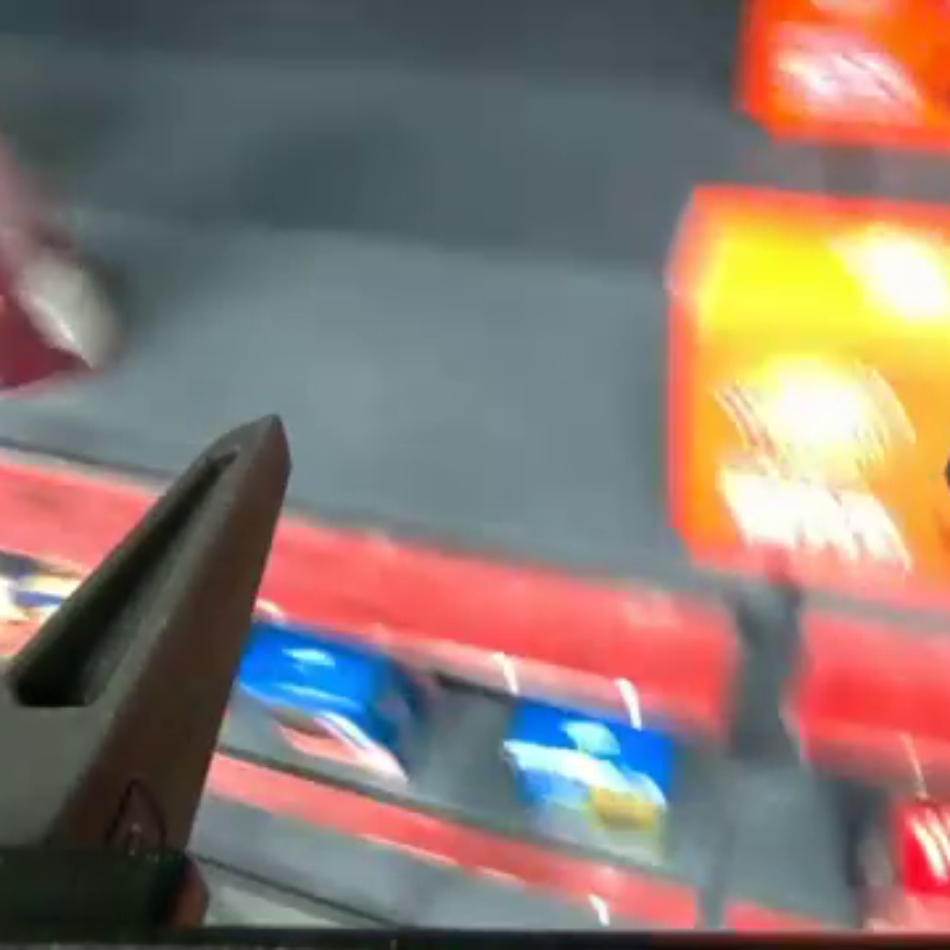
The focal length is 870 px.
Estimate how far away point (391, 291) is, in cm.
37.4
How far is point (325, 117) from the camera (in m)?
0.464
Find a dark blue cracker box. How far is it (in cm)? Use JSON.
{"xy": [595, 763], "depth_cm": 53.9}
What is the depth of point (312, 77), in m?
0.490
